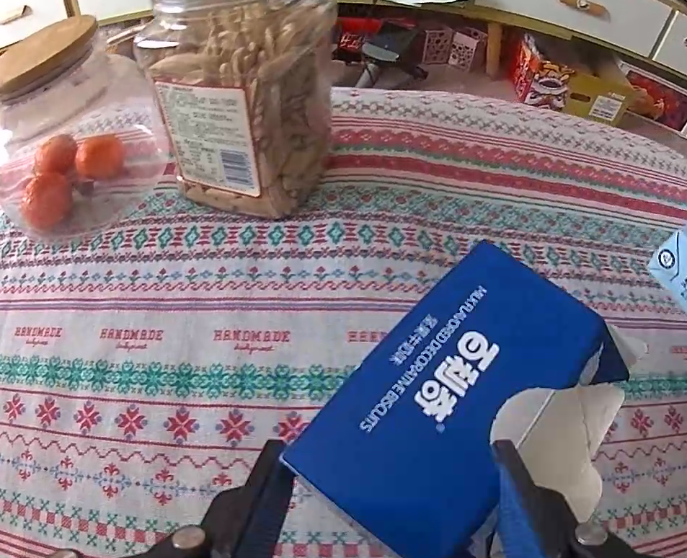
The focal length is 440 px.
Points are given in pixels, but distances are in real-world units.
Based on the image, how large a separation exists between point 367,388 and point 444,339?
2.4 cm

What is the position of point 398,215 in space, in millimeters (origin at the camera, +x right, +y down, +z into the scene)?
(34, -40, 277)

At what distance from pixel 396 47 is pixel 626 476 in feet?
2.99

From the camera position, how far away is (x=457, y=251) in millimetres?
269

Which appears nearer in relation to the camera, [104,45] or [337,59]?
[104,45]

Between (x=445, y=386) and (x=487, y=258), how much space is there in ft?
0.14

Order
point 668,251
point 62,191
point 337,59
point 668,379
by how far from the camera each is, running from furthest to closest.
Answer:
point 337,59
point 62,191
point 668,379
point 668,251

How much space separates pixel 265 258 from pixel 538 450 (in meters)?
0.19

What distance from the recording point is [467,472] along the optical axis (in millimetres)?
94

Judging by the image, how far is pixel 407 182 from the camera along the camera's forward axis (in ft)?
0.97

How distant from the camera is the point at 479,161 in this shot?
0.32 meters

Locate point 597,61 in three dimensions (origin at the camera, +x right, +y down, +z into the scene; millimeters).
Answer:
(695, -653, 1009)

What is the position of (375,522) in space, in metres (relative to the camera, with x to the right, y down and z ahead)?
(0.007, 0.055, 0.090)

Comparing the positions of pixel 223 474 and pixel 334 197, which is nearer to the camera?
pixel 223 474

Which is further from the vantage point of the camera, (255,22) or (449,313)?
(255,22)

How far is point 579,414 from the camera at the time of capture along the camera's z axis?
103 mm

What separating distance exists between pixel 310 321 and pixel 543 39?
105.9cm

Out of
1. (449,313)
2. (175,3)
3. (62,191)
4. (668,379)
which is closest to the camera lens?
(449,313)

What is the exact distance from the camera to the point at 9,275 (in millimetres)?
253

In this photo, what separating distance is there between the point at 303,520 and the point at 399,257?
0.505ft

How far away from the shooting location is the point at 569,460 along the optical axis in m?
0.10

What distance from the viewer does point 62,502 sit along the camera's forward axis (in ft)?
0.57

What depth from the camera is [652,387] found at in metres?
0.22
